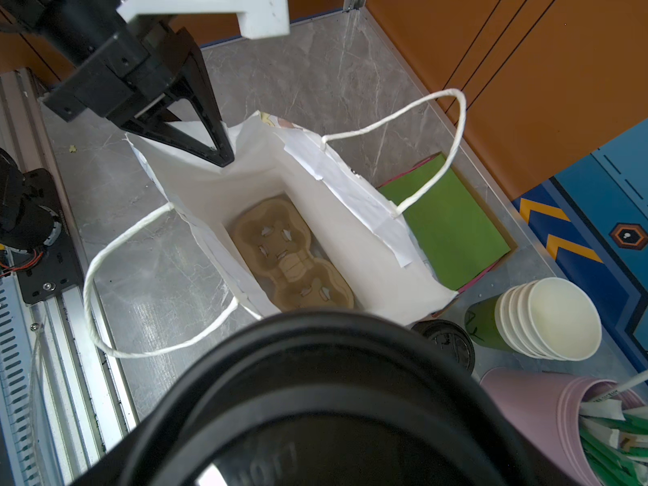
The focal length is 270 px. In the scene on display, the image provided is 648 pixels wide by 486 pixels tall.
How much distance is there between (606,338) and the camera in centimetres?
51.2

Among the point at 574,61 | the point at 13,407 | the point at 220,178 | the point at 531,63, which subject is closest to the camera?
the point at 220,178

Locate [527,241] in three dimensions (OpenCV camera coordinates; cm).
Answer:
(41.4, -0.4, 55.1)

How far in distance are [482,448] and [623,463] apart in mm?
295

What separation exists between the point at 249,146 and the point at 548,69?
1.669 feet

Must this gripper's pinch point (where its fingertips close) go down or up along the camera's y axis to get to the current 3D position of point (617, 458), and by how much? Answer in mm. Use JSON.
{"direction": "down", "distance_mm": 122}

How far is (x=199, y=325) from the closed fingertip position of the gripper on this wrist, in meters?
0.37

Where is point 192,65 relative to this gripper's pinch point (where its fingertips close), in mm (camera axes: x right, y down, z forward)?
(-90, -161, 87)

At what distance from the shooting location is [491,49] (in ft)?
1.63

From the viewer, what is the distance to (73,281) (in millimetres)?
397

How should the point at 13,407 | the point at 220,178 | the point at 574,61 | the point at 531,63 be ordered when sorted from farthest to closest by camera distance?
the point at 531,63 → the point at 574,61 → the point at 13,407 → the point at 220,178

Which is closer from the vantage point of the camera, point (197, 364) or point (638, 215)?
point (197, 364)

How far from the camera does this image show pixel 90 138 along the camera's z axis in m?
0.47

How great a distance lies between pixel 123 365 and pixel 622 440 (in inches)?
21.88

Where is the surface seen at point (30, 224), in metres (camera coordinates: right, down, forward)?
(-0.397, -0.024, 0.368)

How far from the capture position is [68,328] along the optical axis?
15.38 inches

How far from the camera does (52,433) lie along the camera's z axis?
0.35 meters

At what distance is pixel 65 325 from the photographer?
389 mm

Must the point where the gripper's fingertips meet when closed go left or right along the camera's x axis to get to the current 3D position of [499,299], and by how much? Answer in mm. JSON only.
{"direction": "right", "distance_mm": 245}

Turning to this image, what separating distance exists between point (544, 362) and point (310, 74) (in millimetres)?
681

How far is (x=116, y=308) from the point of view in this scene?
0.40 m

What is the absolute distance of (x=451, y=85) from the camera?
0.60 meters

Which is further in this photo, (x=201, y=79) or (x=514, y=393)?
(x=514, y=393)

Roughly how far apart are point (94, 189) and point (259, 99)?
328 mm

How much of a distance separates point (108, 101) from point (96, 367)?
37.6 centimetres

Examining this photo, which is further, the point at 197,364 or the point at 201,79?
the point at 201,79

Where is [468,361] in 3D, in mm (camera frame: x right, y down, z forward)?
(211, 160, 400)
